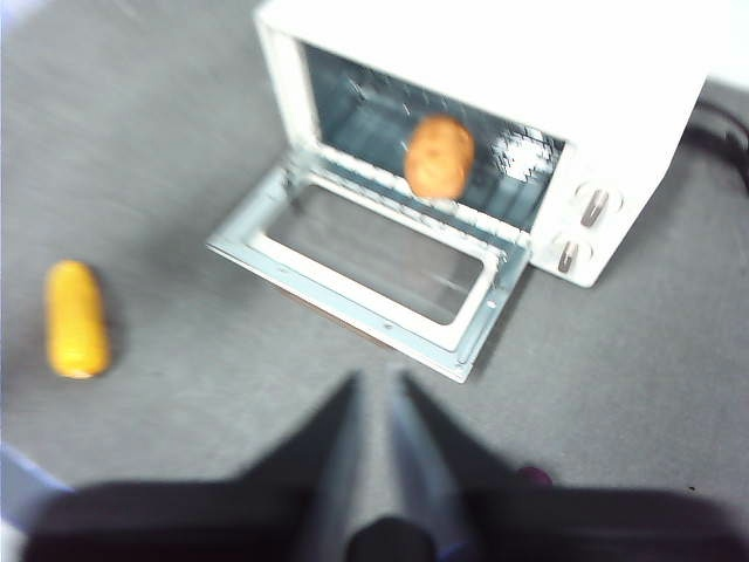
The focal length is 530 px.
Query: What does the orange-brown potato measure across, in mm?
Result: 59
